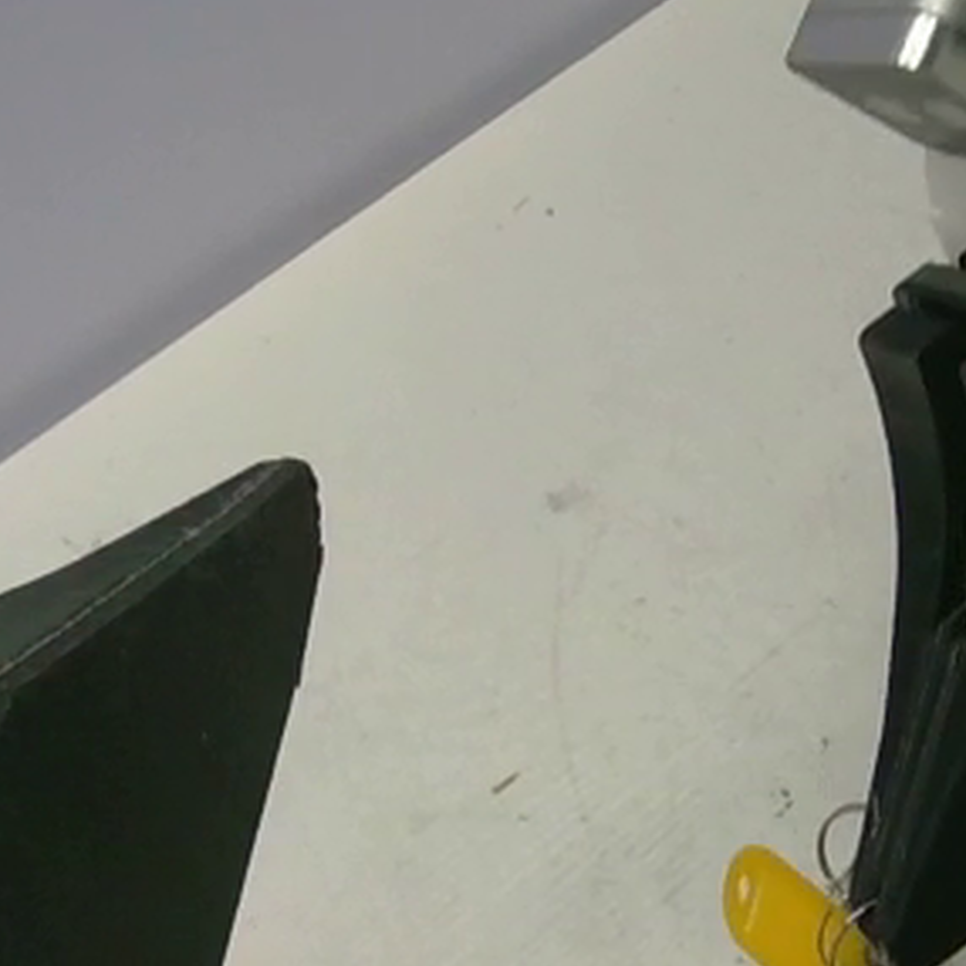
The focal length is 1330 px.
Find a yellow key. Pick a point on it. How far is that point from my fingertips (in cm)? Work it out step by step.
Where the fingertips would meet: pixel (637, 499), depth ≈ 14.9 cm
Yellow key: pixel (792, 923), depth ≈ 26.0 cm
Forward = object depth - fingertip depth = 26.0 - 14.9 = 11.1 cm
Right of the fingertips ≈ 2.7 cm
Down from the fingertips ≈ 9.7 cm
Total distance = √(forward² + right² + down²) = √(11.1² + 2.7² + 9.7²) = 15.0 cm
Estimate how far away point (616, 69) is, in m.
0.780
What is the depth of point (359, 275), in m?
0.729
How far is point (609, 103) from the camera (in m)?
0.762
